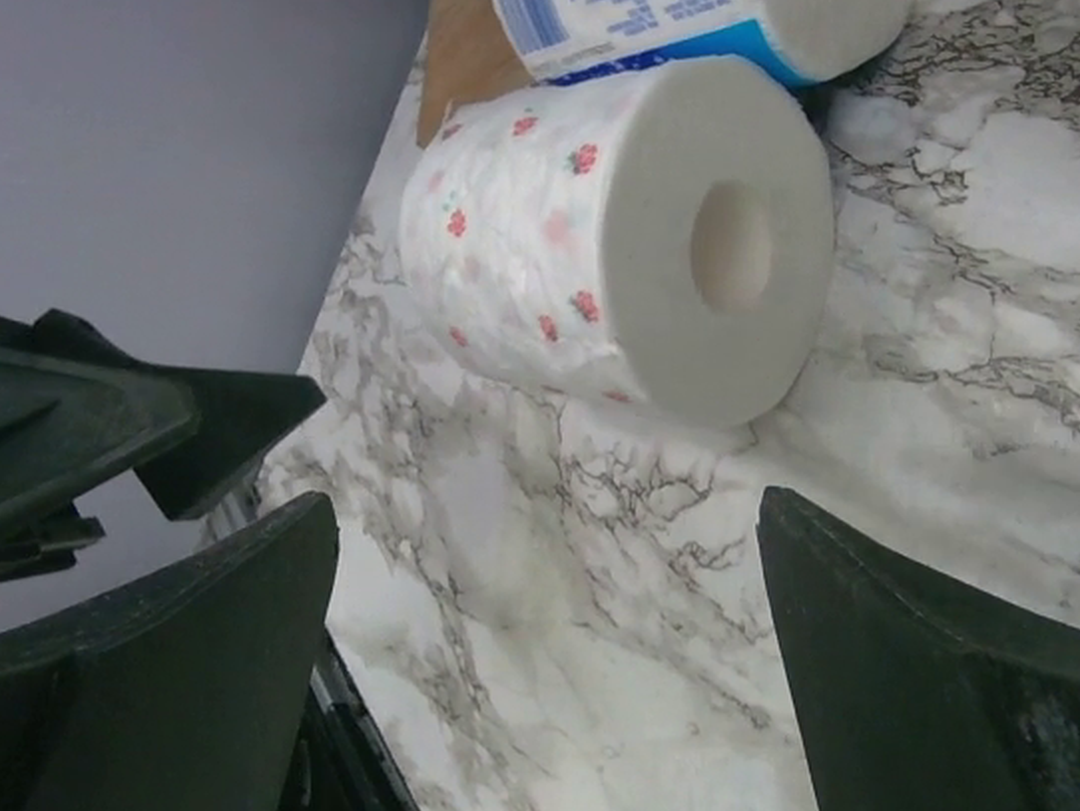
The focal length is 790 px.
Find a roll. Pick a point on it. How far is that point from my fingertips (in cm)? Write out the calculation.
Where the fingertips would meet: at (545, 508), depth ≈ 14.9 cm
Roll: at (618, 236), depth ≈ 20.8 cm
Forward = object depth - fingertip depth = 20.8 - 14.9 = 5.9 cm
Right of the fingertips ≈ 1.7 cm
Down from the fingertips ≈ -6.4 cm
Distance = √(forward² + right² + down²) = √(5.9² + 1.7² + (-6.4)²) = 8.9 cm
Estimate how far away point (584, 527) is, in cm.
34.0
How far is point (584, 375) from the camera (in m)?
0.237
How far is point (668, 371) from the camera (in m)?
0.226
